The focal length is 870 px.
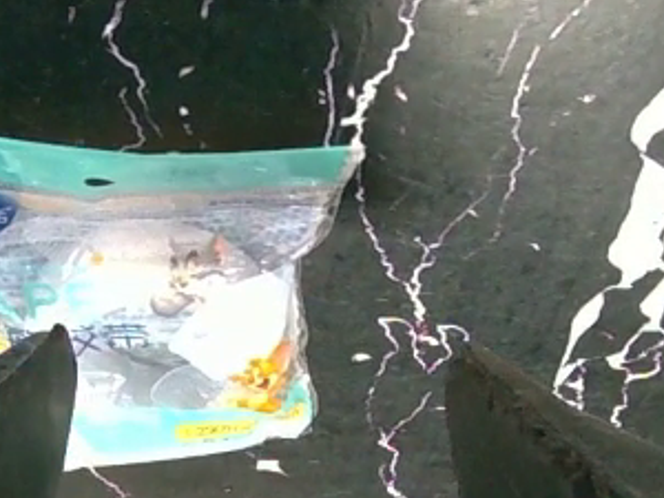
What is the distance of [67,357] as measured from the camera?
5.73 inches

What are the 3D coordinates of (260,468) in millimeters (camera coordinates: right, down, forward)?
(-18, 54, 214)

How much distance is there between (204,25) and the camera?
13.7cm

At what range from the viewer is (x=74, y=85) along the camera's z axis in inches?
5.56

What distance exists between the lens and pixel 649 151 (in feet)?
0.539

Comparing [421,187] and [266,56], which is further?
[421,187]

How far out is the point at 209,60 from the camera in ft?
0.464

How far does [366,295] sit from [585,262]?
45 millimetres

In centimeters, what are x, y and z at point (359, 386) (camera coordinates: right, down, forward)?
(0.6, 3.1, 19.8)

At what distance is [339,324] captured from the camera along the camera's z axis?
185 millimetres

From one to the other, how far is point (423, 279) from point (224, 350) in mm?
44

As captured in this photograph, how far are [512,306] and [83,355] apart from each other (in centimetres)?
8.9

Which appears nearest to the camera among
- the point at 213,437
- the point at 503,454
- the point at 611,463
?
the point at 611,463

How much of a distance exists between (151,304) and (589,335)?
3.84 inches

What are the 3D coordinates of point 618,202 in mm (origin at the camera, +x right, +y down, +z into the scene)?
(55, -9, 171)

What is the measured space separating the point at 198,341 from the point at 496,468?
0.218 feet

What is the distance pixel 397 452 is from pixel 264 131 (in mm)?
100

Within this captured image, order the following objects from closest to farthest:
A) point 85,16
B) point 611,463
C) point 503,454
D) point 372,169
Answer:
point 611,463 → point 503,454 → point 85,16 → point 372,169

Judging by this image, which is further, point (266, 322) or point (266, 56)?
point (266, 322)

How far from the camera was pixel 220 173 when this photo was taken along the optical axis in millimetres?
136

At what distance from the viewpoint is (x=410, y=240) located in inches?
6.76

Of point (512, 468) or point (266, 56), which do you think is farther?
point (266, 56)

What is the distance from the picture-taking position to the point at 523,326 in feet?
0.626
